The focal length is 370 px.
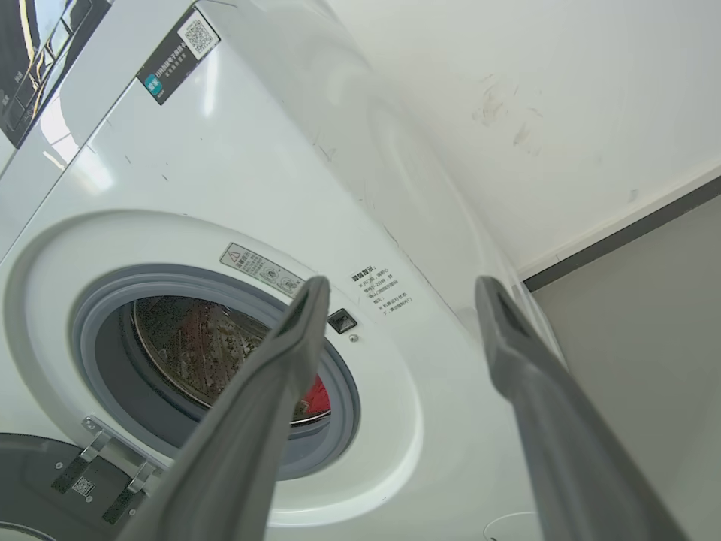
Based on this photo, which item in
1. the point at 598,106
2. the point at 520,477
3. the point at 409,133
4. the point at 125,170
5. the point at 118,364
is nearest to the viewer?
the point at 125,170

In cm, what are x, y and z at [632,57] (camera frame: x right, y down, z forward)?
(53.3, -42.1, 66.1)

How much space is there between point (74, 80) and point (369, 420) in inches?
16.04

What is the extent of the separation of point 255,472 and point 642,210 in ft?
3.222

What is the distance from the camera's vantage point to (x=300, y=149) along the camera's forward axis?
0.869 feet

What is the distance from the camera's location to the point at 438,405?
0.369m

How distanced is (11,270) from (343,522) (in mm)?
491

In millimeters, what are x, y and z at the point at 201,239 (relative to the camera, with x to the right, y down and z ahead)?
(-139, -28, 341)

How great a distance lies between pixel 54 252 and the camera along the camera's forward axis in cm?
37.8

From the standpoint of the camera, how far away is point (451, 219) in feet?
1.728

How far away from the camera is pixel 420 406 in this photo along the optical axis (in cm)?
37.4

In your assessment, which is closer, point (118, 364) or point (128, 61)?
point (128, 61)

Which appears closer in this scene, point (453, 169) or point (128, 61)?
point (128, 61)

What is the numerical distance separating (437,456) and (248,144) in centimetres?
36.9

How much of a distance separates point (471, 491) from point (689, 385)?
39.9cm

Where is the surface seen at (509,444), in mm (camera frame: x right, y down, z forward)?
(159, 186, 383)

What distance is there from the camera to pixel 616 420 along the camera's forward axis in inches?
22.37

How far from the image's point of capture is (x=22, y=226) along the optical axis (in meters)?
0.351

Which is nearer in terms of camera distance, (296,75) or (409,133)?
(296,75)

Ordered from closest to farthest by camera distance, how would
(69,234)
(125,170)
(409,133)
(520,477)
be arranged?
1. (125,170)
2. (69,234)
3. (520,477)
4. (409,133)

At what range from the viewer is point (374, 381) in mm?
396

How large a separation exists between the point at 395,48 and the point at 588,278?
687 mm

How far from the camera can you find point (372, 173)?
13.39 inches
